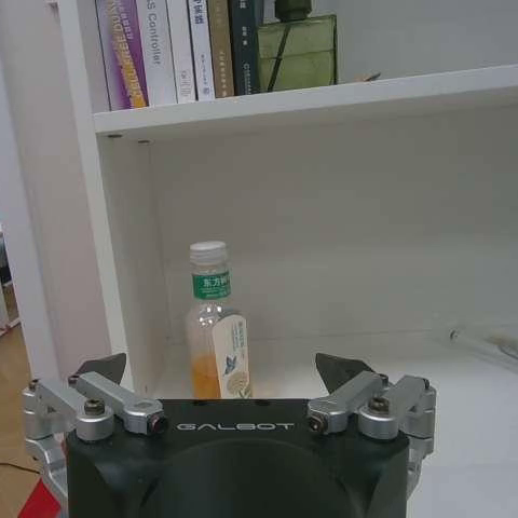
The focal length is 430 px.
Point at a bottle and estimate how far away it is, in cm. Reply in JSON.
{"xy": [216, 328], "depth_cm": 44.7}
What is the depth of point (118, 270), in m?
0.446
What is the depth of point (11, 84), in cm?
64.7
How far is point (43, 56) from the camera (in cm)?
63.2
